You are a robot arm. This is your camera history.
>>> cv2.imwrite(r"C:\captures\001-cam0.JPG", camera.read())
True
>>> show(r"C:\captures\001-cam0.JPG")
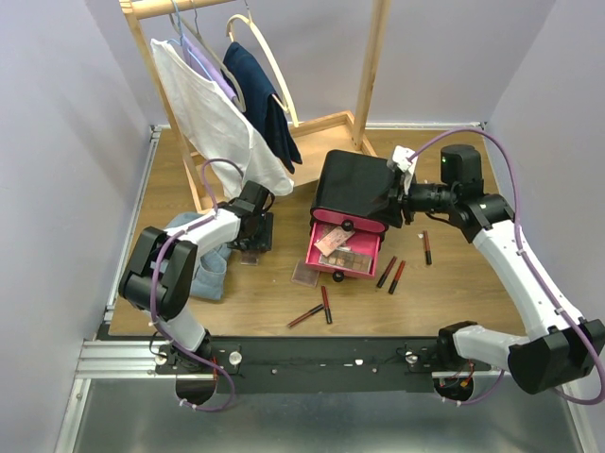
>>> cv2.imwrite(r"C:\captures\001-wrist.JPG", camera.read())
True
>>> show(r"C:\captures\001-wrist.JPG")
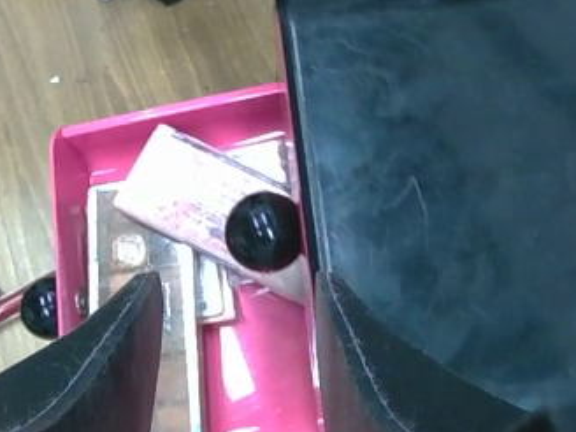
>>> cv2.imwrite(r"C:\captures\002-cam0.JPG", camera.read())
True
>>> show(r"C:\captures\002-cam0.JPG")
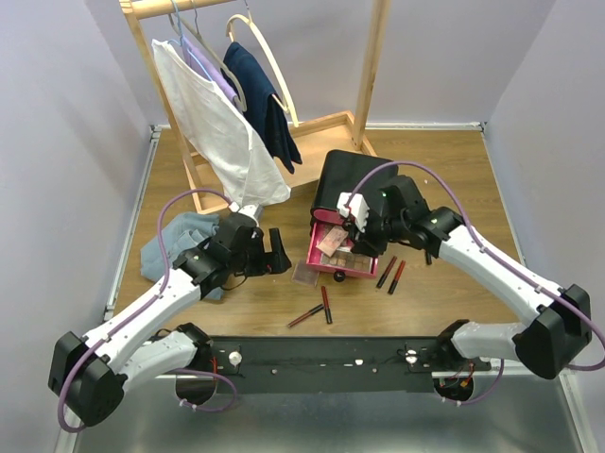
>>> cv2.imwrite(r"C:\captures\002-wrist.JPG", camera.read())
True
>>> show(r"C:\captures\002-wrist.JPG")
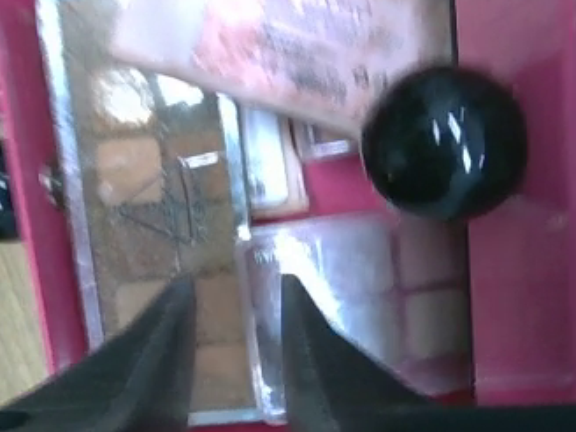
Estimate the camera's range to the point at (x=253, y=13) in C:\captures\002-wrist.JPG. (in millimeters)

171 millimetres

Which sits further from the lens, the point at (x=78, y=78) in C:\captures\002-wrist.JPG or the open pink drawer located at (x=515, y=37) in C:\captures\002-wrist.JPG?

the point at (x=78, y=78) in C:\captures\002-wrist.JPG

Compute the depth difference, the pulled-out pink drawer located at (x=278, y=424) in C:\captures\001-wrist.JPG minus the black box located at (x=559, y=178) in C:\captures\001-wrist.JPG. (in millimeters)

85 millimetres

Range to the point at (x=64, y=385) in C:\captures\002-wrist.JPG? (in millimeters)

88 millimetres

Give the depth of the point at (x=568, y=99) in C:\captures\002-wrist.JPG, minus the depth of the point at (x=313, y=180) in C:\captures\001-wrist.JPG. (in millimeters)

-120 millimetres

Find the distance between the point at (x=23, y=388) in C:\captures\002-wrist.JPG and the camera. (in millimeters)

282 millimetres

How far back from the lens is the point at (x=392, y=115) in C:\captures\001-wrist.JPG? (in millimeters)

234 millimetres

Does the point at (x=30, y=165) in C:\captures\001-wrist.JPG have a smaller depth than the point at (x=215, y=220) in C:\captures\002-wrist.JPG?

no

